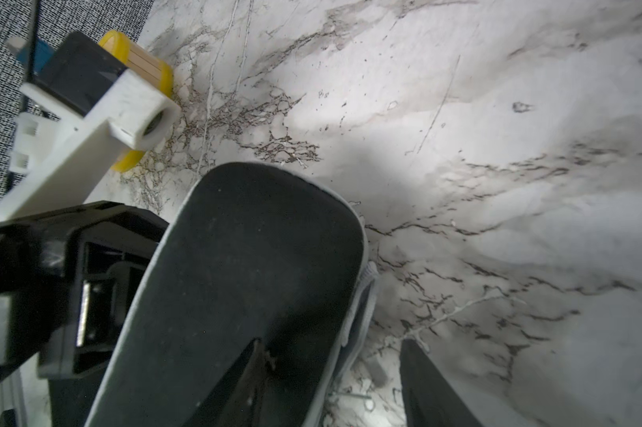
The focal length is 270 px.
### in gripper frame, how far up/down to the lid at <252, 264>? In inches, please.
Shift 1.1 inches up.

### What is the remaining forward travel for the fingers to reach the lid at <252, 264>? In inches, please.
Close to 0.5 inches.

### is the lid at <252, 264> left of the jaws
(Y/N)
Y

